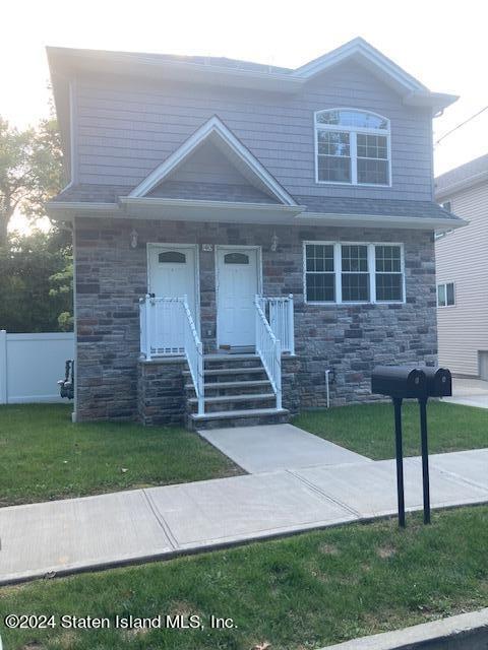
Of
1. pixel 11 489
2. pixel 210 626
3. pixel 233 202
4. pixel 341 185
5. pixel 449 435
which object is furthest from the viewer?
pixel 341 185

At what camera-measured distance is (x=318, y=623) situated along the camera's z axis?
124 inches

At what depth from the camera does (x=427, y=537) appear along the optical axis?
4.20 metres

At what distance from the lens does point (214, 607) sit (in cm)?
325

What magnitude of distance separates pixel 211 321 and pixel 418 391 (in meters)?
6.75

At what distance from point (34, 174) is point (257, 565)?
112 ft

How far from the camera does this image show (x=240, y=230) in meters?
11.0

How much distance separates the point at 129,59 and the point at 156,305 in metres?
4.68

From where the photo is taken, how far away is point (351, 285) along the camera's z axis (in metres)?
11.8

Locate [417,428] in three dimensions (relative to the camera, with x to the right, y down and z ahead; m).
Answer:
(2.62, 1.56, 8.37)

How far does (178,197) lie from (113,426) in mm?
4123

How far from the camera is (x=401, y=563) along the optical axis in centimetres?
382

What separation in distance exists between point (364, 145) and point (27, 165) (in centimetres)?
2718

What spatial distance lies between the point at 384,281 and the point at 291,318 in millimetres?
3083

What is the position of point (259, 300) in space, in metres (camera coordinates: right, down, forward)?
(0.29, -0.46, 10.26)

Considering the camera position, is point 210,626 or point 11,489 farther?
point 11,489

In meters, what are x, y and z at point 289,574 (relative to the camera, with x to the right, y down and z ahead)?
(0.30, 1.64, 3.64)

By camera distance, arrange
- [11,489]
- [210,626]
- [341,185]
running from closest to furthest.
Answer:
[210,626], [11,489], [341,185]

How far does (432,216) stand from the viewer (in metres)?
11.8

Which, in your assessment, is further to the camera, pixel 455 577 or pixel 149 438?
pixel 149 438

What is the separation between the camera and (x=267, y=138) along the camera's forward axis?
11.5m

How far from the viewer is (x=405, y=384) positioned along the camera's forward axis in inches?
171

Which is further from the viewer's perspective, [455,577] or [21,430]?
[21,430]
